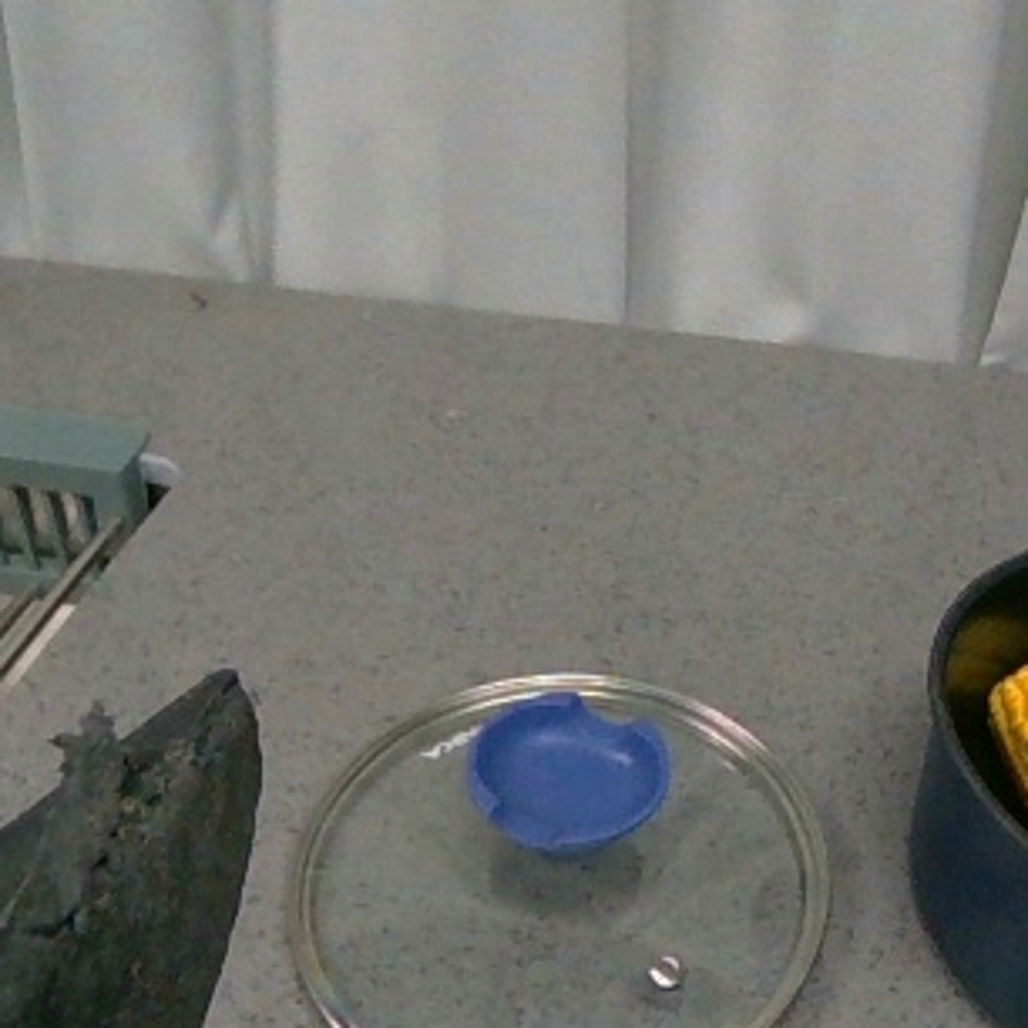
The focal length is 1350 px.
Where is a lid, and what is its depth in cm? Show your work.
Pixel: (525, 975)
Edges: (293, 900), (828, 900)
Apparent size = 828 - 293 = 535 px
True size: about 16.4 cm
Depth = focal length * true size / apparent size = 1350 * 16.4 / 535 = 41.4 cm
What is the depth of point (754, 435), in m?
0.657
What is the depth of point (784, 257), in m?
0.710
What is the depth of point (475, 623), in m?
0.527
